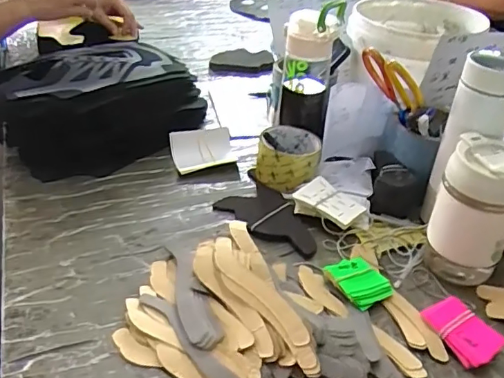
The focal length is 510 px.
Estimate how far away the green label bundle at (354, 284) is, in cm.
55.2
